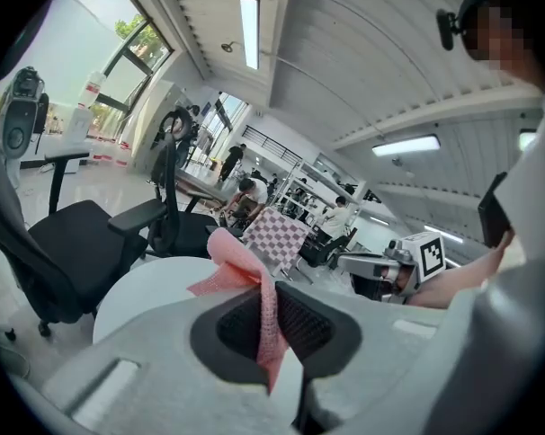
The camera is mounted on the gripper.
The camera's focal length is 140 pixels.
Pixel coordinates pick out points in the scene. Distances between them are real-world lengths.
Judging from the image, how far is the spot at pixel (158, 279) from the spot at pixel (281, 267)?
1.58 m
How far are the spot at pixel (335, 122) and the spot at pixel (387, 253) from each other?
3.23 m
What's the depth to the spot at pixel (352, 104)?
1.68 m
Which lies at the greater depth: the spot at pixel (281, 267) or the spot at pixel (387, 253)?
The spot at pixel (281, 267)
